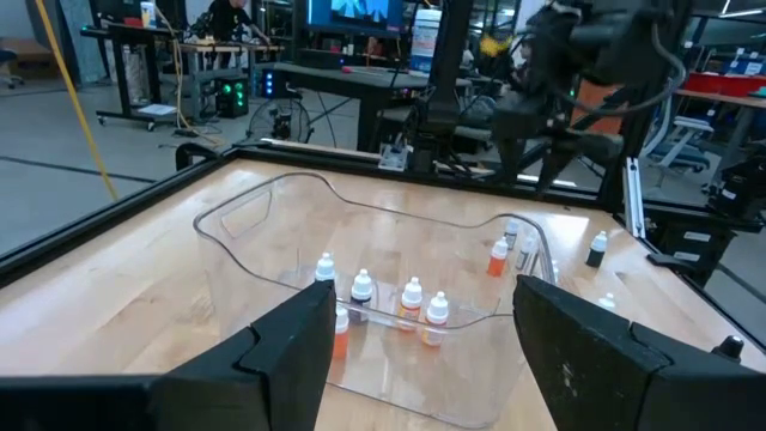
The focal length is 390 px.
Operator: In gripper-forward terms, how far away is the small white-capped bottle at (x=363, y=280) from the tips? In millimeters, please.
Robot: approx. 215 mm
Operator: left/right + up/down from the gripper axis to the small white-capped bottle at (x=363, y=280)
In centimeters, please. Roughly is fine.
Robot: 3 cm to the left, 12 cm down
